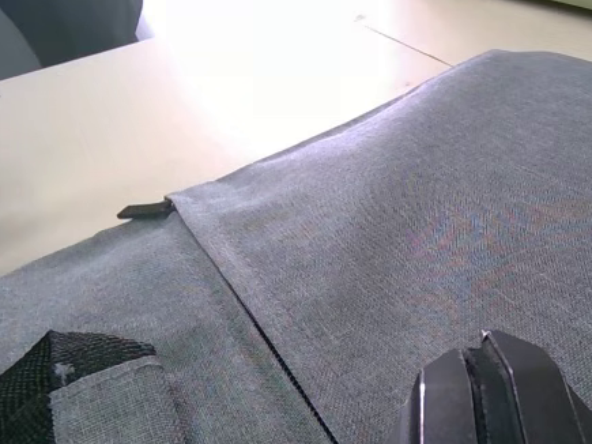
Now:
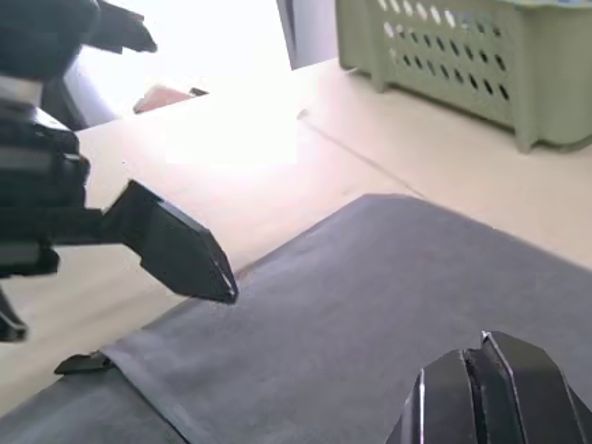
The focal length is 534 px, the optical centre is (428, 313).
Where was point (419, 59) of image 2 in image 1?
out of view
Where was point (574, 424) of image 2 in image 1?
on the gripper
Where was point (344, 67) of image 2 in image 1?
out of view
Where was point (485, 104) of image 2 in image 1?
out of view
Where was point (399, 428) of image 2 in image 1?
on the gripper
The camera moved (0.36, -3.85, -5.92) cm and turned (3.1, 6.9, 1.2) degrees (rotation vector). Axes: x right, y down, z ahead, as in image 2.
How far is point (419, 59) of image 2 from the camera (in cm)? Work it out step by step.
Match in image 1: out of view, so can't triangulate
Depth by eye ≈ 51.7 cm
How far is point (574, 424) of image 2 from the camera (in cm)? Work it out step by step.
Match in image 1: it moves with the camera, so can't triangulate
Depth by eye ≈ 6.6 cm
